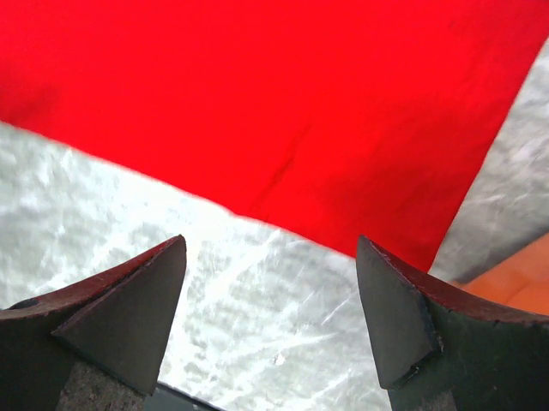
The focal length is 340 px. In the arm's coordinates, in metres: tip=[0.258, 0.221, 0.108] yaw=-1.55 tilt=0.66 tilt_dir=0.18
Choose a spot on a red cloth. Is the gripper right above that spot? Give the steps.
Red cloth: pixel (334, 120)
Going straight down, the gripper lands at: (291, 199)
Offset right in the image ≈ 0.029 m
Offset up in the image ≈ 0.055 m
Image right, in the arm's axes = (cos(yaw), sin(yaw)) = (cos(-1.55), sin(-1.55)) = (0.021, -1.000)
Image up, in the arm's axes = (-sin(yaw), cos(yaw)) = (1.000, 0.021)
Move = offset right · image right + offset up · image up = 0.029 · (0.021, -1.000) + 0.055 · (1.000, 0.021) = (0.056, -0.028) m
Target = tip + move = (0.258, 0.221) + (0.056, -0.028) = (0.314, 0.193) m
Length of the move = √(0.056² + (-0.028)²) = 0.063 m
Lined up (within 0.02 m)? 0.063 ≥ 0.02, so no
